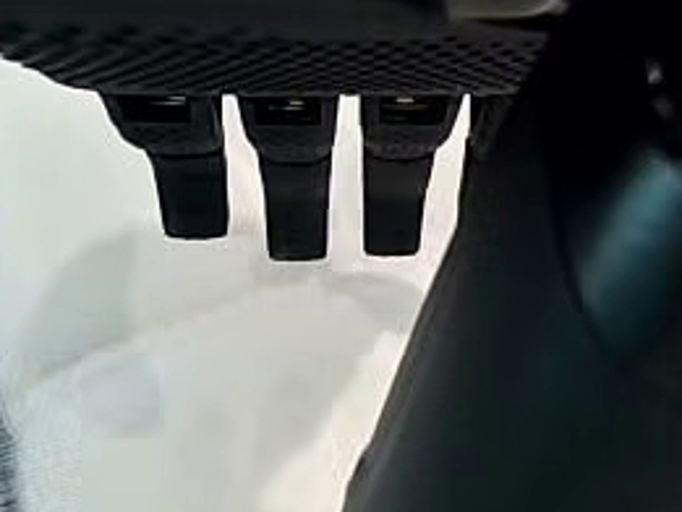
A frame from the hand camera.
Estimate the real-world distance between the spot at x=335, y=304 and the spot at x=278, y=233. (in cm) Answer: 8.6 centimeters.
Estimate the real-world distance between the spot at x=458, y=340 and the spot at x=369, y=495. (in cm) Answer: 2.9 centimeters.
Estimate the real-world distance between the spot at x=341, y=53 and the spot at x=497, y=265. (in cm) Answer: 2.7 centimeters.
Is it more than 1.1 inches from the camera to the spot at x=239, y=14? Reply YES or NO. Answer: YES.
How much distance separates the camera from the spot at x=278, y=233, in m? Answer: 0.166 meters.
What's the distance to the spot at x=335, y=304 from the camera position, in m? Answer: 0.249 meters.
